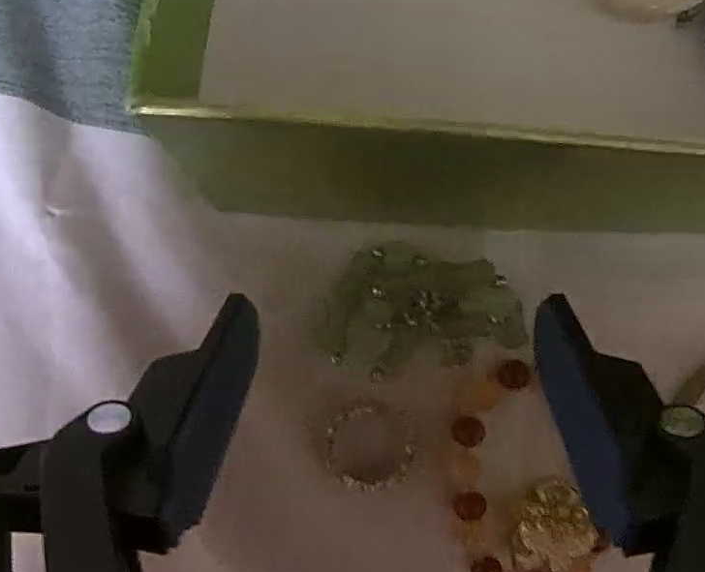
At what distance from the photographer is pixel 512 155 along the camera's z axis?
0.273 feet

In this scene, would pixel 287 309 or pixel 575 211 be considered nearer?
pixel 575 211

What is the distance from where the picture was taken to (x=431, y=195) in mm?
113

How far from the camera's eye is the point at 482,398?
14.4 centimetres

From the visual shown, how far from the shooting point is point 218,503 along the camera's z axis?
0.140 metres

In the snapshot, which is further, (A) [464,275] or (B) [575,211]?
(A) [464,275]

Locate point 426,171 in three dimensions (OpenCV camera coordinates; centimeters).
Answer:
(1.2, -1.9, 9.6)

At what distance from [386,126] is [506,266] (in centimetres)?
8.1

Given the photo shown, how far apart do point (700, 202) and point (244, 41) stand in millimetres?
120

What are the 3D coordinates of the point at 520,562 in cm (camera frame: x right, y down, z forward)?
(4.2, 7.5, 14.1)

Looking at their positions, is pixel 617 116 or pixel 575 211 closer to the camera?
pixel 575 211

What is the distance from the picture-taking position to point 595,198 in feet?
0.357

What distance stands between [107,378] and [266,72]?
8.9cm

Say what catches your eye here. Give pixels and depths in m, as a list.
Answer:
- box (589, 173): 0.091 m

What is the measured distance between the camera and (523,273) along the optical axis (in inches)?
5.79

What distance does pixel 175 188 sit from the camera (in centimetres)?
14.4

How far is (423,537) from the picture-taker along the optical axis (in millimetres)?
141

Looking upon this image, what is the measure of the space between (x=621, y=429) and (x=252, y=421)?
0.293 ft
